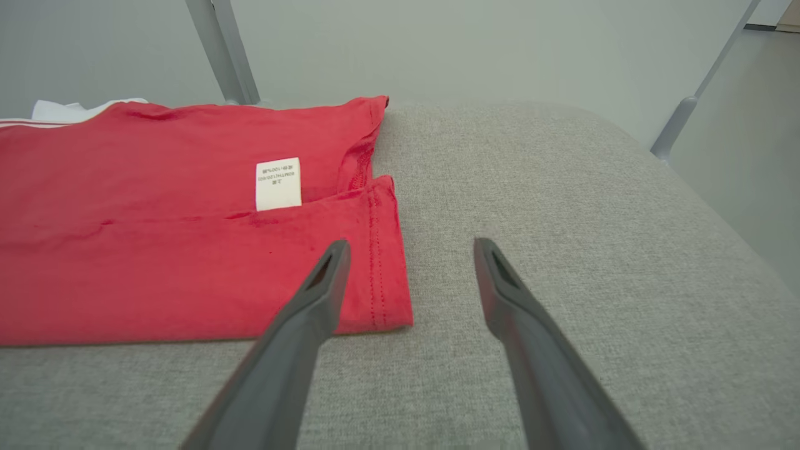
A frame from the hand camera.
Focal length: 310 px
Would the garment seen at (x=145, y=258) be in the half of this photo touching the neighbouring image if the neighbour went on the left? Yes.
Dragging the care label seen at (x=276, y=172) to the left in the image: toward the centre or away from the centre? Away from the centre.
